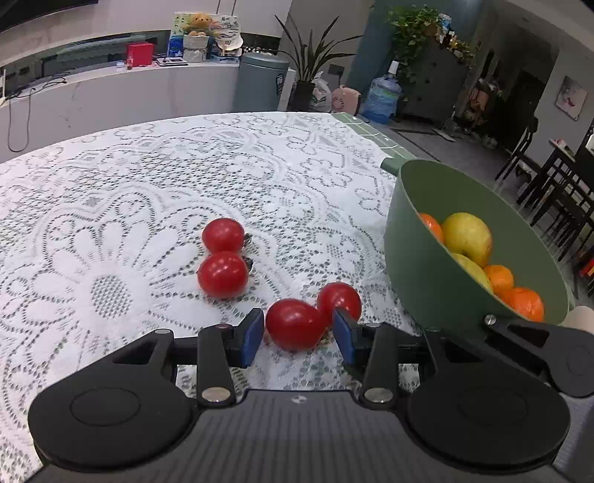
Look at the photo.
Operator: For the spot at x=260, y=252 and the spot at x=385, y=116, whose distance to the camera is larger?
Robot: spot at x=385, y=116
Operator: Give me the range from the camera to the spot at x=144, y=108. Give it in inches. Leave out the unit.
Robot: 44
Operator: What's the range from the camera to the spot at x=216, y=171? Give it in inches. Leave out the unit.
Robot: 11
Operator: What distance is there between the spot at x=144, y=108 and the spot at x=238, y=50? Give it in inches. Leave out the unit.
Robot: 26
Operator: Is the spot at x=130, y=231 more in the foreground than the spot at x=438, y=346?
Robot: No
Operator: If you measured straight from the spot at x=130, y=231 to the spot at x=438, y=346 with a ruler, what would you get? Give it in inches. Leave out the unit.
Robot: 9
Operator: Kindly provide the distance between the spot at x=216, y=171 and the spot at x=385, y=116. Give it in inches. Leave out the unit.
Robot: 90
